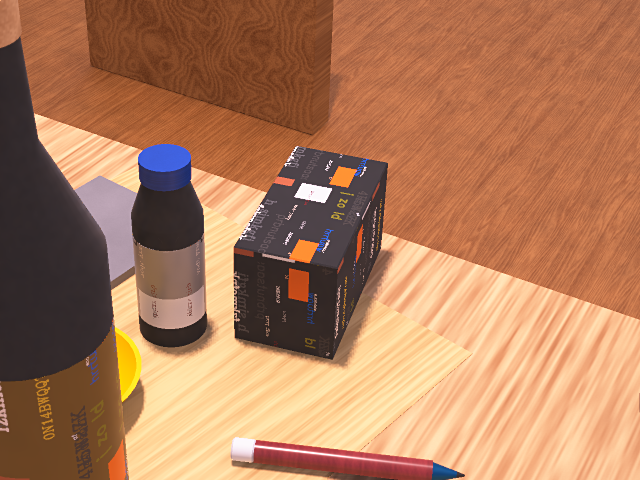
<question>please estimate depth for the marker near 339,460
[cm] Just the number.</question>
<answer>61.0</answer>
<question>What depth does the camera see the box near 309,252 at? [cm] Just the number.</question>
<answer>66.1</answer>
<question>Is the camera more than 50 centimetres away from the bottle near 169,249? Answer yes or no.</question>
<answer>yes</answer>
